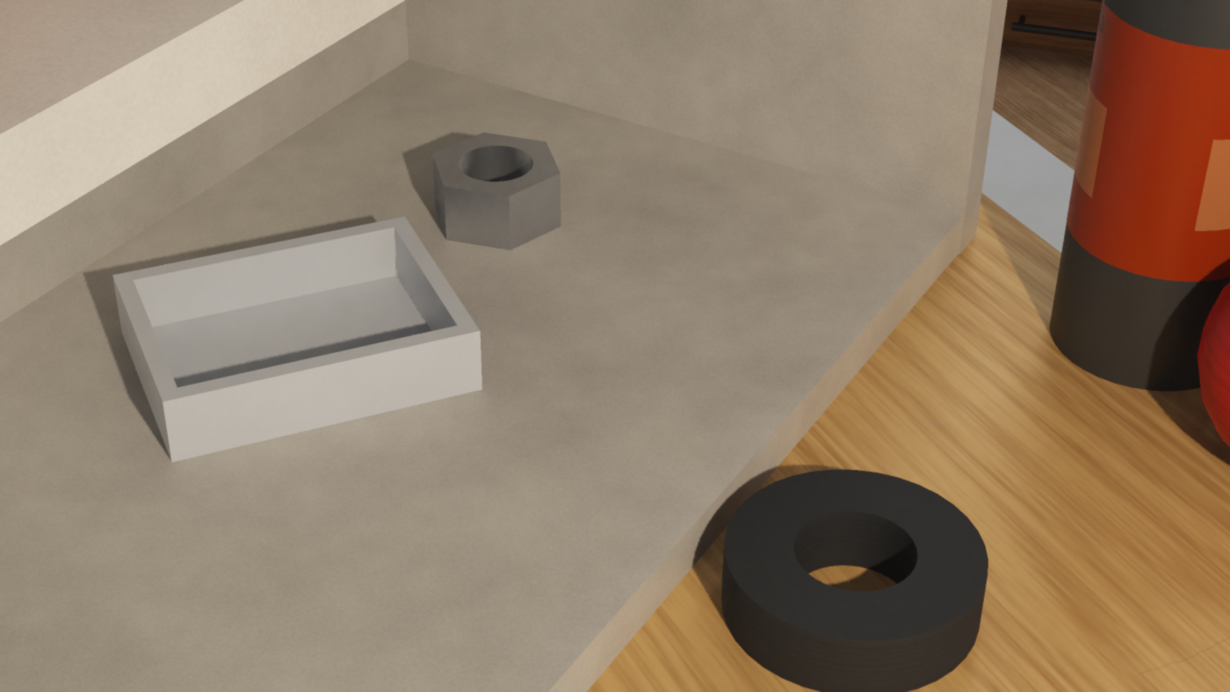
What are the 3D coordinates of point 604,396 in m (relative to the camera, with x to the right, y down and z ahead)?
(-0.003, 0.015, 0.563)

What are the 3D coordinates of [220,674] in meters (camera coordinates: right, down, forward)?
(-0.095, 0.079, 0.467)

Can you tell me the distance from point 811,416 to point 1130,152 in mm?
120

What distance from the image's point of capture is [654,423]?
0.552m

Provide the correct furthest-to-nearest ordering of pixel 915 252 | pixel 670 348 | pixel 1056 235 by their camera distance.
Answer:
1. pixel 1056 235
2. pixel 915 252
3. pixel 670 348

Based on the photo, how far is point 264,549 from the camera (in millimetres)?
505

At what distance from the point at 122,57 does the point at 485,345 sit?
0.317m

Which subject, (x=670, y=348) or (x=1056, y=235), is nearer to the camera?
(x=670, y=348)

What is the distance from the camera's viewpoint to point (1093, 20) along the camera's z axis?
2487mm

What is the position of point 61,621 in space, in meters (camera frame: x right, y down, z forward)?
(-0.138, 0.069, 0.482)

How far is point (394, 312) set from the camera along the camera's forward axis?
593 mm

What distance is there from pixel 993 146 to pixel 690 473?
25.6 cm

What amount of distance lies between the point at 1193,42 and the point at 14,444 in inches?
13.59

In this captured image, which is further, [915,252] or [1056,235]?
[1056,235]

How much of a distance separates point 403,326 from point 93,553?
125 millimetres

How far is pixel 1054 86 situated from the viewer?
2455 millimetres

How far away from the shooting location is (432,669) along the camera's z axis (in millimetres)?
469

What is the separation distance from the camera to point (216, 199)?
65.5 cm

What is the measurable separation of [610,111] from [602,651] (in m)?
0.275

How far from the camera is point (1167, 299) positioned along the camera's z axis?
1.888ft

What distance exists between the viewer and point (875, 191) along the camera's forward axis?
664mm

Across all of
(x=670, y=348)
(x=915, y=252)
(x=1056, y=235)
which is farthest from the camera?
(x=1056, y=235)
